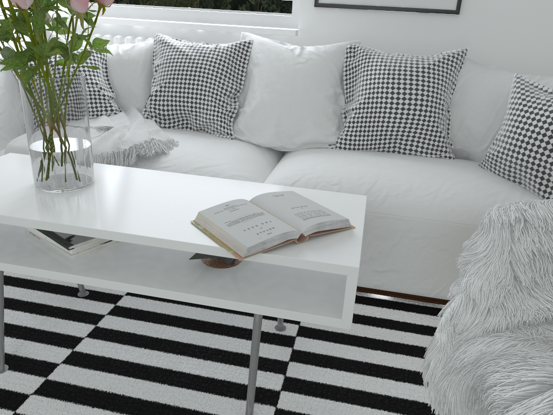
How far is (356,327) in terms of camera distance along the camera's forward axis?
1671mm

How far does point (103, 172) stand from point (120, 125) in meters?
0.61

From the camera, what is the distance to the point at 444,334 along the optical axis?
3.18 ft

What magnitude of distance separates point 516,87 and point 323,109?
0.77 metres

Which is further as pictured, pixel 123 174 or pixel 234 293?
pixel 123 174

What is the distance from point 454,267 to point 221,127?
1.16 metres

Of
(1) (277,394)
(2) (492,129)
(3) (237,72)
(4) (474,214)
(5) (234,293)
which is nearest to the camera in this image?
(5) (234,293)

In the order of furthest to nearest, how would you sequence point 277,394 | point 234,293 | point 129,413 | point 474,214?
point 474,214 > point 277,394 > point 129,413 > point 234,293

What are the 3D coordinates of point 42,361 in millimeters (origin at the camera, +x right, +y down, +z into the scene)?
(-701, 460, 1435)

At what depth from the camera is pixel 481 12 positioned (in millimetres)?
2345

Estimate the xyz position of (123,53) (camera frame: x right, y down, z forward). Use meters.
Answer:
(-0.75, -0.76, 2.37)

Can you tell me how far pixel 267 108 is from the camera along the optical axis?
215cm

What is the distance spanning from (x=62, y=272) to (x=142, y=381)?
0.41 m

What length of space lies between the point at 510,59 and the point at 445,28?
359 millimetres

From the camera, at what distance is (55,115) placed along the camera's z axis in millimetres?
1239

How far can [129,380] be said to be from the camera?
1.38 meters

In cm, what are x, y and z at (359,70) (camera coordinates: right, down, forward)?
(37, -61, 215)

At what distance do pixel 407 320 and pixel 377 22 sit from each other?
1544 millimetres

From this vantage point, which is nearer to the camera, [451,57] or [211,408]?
[211,408]

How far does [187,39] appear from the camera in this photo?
2627mm

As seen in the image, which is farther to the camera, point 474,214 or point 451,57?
point 451,57

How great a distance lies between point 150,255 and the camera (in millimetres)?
1302

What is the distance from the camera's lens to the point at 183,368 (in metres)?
1.44
